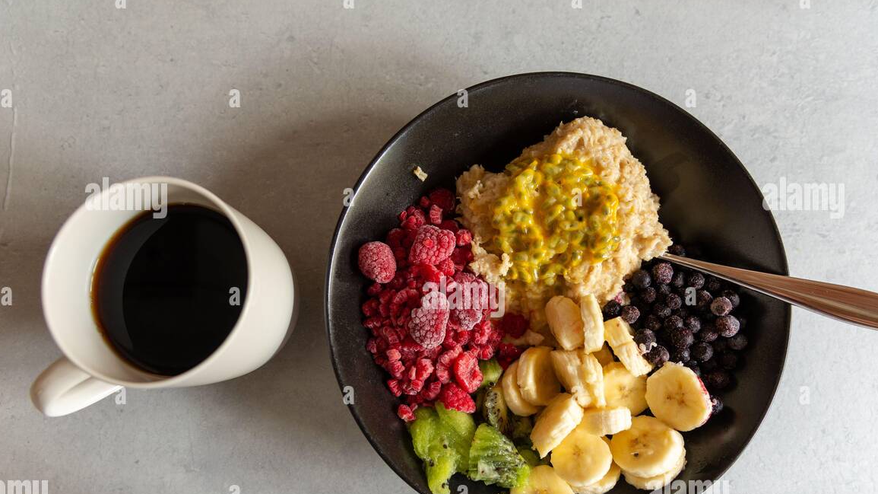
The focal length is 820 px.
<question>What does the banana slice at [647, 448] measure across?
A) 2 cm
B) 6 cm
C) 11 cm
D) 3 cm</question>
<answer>D) 3 cm</answer>
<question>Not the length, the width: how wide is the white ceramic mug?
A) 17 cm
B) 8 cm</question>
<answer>B) 8 cm</answer>
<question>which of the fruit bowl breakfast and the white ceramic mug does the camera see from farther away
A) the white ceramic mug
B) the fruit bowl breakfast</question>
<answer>B) the fruit bowl breakfast</answer>
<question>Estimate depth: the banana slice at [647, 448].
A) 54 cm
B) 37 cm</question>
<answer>B) 37 cm</answer>
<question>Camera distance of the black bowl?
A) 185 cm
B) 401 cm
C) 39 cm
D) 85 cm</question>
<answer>C) 39 cm</answer>
